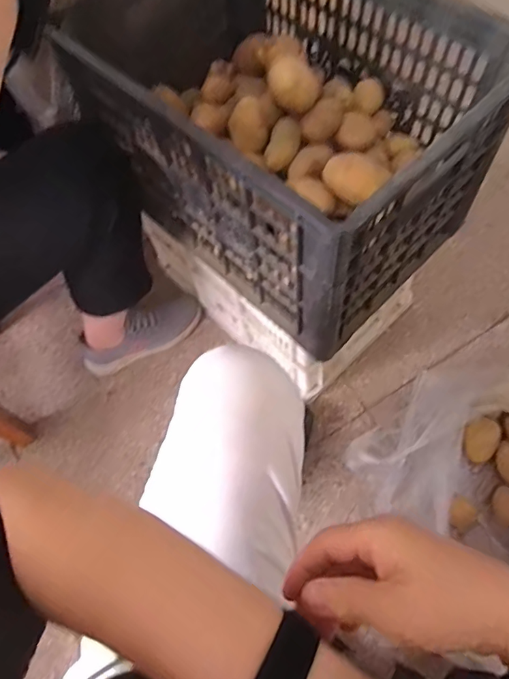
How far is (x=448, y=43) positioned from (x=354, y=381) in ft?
1.90

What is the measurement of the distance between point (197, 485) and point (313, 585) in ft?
0.64

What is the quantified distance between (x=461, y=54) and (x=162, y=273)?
0.75 meters

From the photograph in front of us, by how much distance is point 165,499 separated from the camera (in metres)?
0.45

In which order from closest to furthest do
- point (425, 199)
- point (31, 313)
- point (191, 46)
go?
1. point (425, 199)
2. point (191, 46)
3. point (31, 313)

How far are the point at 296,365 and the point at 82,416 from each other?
1.501 feet

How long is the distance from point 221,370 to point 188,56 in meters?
0.59

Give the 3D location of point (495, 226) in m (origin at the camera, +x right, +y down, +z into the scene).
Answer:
(0.535, -0.251, 1.036)

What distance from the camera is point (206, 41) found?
30.07 inches

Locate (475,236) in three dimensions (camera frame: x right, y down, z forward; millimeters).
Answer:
(484, -225, 1023)

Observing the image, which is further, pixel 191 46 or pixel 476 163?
pixel 191 46

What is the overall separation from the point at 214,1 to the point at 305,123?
0.28m

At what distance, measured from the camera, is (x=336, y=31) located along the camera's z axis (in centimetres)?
65.2

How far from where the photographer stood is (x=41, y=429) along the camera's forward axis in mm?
949

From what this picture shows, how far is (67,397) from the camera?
0.97m

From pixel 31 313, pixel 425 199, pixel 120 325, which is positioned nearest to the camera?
pixel 425 199

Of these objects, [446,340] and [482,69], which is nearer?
[482,69]

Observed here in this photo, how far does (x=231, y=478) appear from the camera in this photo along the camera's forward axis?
43.1 centimetres

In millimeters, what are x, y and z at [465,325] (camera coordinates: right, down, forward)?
(426, -29, 947)

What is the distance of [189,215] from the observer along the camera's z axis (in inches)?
27.01

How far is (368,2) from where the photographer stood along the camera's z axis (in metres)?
0.59

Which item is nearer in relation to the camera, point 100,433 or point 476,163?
point 476,163

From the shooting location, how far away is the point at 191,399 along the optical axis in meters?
0.47
